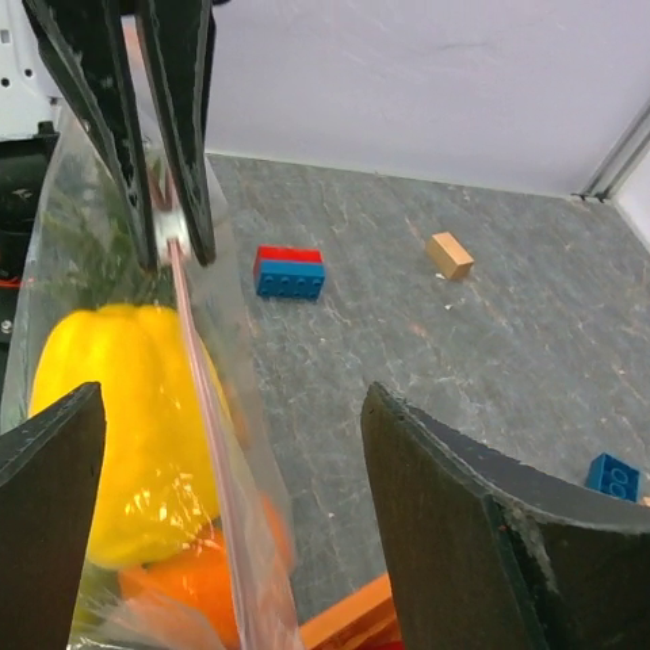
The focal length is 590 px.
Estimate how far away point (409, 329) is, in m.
0.58
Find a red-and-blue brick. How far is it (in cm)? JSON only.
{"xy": [290, 270], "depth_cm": 56.7}
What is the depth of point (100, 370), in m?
0.19
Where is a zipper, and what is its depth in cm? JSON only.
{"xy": [195, 358], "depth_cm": 15.0}
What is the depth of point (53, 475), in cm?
10.6
